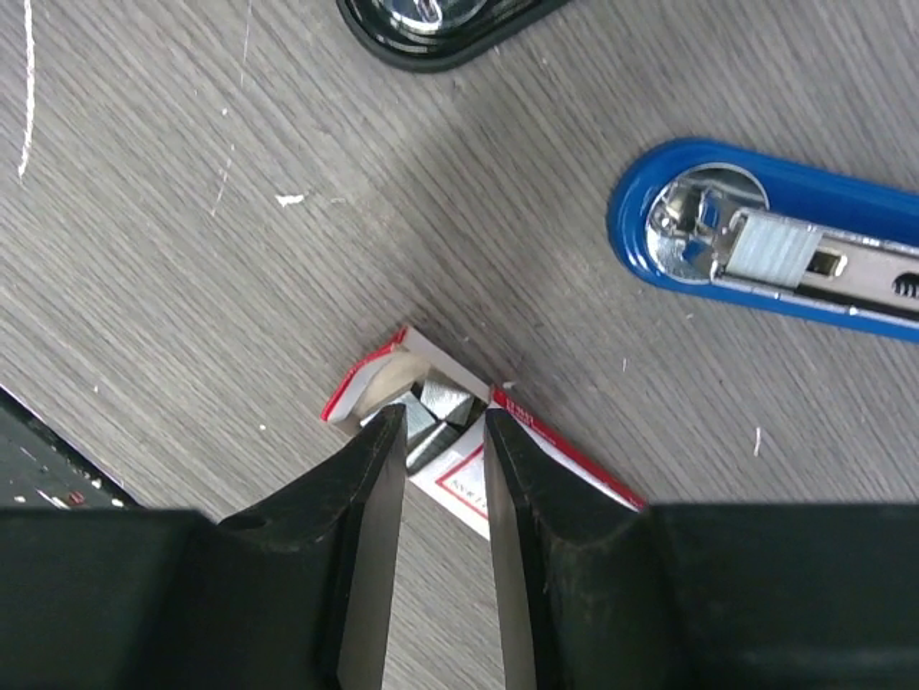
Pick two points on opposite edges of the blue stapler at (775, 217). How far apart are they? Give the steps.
True span ≈ 3.5 cm
Opposite edges: (756, 307), (787, 162)
Apparent span = √((787 - 756)² + (307 - 162)²) = 148 px
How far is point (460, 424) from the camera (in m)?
0.161
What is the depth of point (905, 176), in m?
0.135
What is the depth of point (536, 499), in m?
0.084
